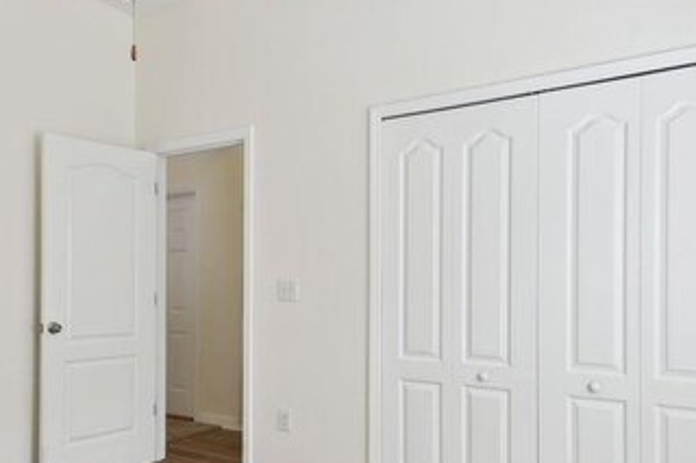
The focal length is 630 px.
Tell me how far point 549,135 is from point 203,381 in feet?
12.0

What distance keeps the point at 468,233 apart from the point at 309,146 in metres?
1.01

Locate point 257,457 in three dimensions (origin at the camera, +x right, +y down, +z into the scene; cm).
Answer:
(-53, 131, 356)

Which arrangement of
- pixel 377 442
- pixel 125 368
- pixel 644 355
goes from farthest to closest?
pixel 125 368 > pixel 377 442 > pixel 644 355

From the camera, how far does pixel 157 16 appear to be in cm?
412

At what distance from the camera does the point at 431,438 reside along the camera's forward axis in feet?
10.2

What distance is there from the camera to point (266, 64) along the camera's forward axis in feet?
12.1

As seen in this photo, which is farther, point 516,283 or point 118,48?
point 118,48

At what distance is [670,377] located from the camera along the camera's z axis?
8.68ft

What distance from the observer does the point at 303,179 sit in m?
3.52

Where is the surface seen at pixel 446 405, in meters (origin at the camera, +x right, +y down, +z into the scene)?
(0.46, 0.84, 3.08)

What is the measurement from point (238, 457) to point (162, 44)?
2.83 m

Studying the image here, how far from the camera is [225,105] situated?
3.81 metres

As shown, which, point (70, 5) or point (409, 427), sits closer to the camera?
point (409, 427)

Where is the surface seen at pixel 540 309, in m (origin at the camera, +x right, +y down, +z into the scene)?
(0.82, 0.35, 2.89)

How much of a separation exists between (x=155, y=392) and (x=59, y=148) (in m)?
1.68

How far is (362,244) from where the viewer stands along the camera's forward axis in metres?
3.33

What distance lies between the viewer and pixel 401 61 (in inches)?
129

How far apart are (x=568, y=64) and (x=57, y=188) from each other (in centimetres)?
271

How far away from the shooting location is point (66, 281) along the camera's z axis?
3.49m

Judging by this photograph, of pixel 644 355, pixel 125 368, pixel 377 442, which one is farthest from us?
pixel 125 368

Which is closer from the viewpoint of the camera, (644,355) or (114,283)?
(644,355)

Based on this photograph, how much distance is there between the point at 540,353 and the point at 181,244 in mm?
3572
